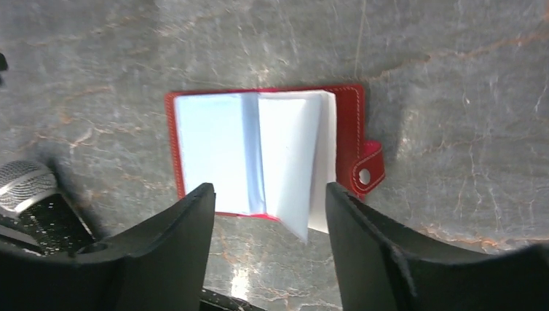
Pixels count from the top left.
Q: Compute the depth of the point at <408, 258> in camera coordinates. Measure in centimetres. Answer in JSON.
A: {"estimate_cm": 6.3}
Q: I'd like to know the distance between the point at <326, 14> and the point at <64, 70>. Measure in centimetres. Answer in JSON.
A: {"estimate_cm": 24.4}
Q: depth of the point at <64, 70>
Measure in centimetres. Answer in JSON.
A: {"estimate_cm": 28.9}
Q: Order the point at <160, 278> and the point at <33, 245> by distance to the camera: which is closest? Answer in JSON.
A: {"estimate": "point at <160, 278>"}
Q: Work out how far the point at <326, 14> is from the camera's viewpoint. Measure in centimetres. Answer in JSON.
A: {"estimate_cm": 21.0}
